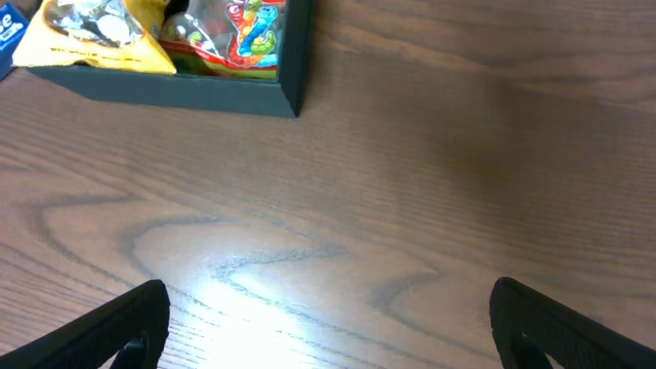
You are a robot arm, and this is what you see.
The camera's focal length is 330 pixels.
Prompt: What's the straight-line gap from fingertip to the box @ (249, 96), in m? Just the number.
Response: 0.201

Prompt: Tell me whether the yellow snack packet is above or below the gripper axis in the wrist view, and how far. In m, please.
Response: up: 0.071

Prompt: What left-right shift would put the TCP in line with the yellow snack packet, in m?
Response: left: 0.166

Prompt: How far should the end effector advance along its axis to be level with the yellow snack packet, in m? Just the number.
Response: 0.191

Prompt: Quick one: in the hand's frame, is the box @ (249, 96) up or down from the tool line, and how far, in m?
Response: up: 0.025

